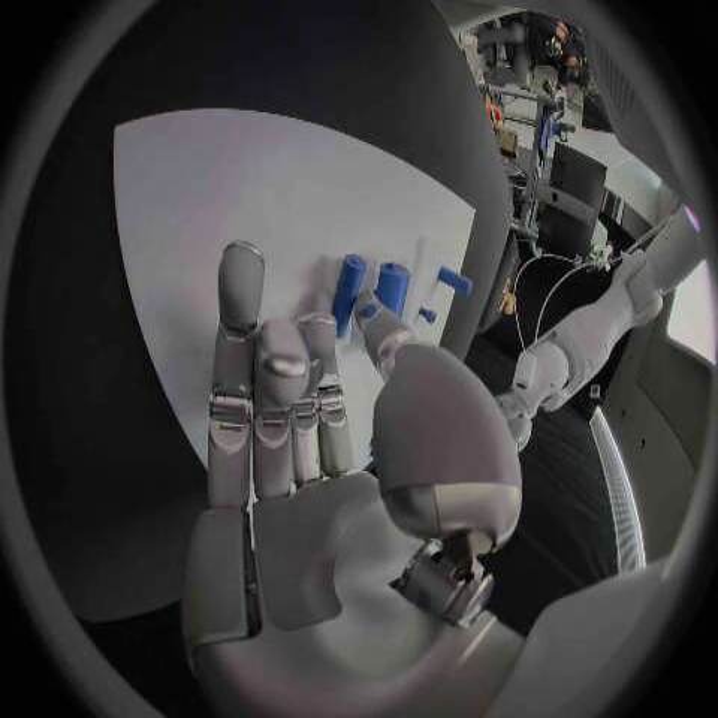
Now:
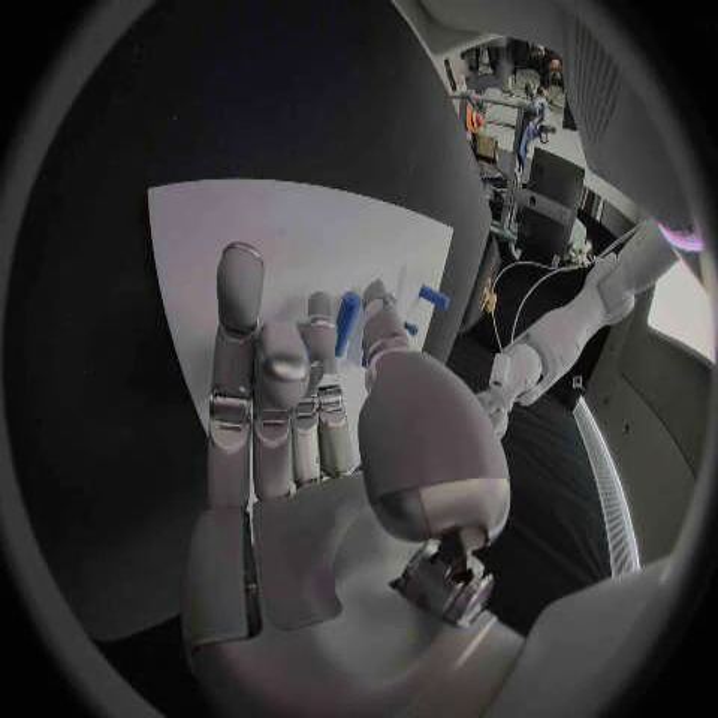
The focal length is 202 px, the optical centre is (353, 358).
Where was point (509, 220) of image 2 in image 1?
[530, 217]
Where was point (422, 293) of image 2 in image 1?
[441, 276]
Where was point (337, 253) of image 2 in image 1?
[338, 210]
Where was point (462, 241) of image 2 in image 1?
[485, 224]
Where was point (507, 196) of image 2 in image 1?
[528, 193]
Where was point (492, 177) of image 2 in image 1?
[512, 175]
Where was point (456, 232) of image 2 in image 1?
[479, 213]
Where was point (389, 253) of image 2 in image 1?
[404, 221]
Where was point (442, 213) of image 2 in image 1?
[463, 188]
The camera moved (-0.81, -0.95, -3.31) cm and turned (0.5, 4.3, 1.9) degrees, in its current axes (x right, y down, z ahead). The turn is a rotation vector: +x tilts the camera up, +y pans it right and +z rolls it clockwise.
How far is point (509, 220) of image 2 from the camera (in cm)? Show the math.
Match in image 1: (530, 217)
Lens distortion: too large to triangulate
Depth by eye: about 90.6 cm
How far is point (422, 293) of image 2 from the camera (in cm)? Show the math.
Match in image 1: (441, 276)
Lens distortion: too large to triangulate
Depth by eye: about 26.8 cm
